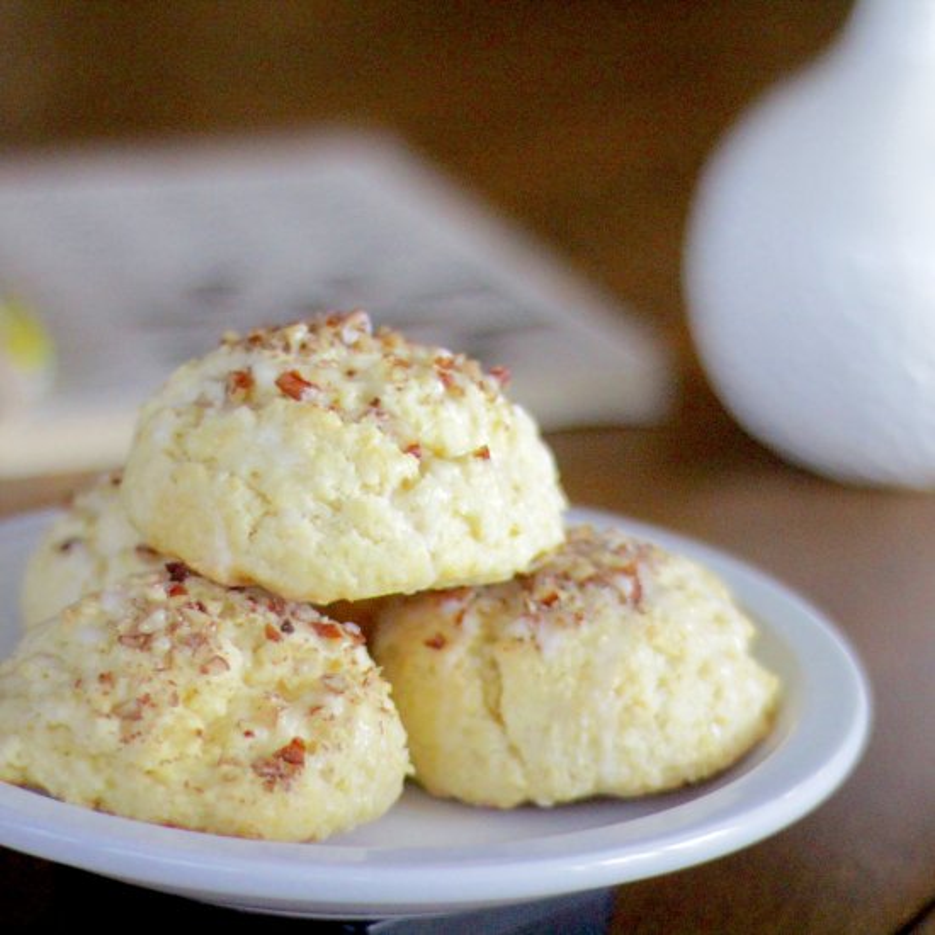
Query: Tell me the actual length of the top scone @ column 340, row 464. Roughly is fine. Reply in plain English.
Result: The estimated length of the top scone @ column 340, row 464 is 7 centimetres.
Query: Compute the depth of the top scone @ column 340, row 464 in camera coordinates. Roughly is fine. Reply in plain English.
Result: In camera coordinates, the top scone @ column 340, row 464 has a depth of 42 centimetres.
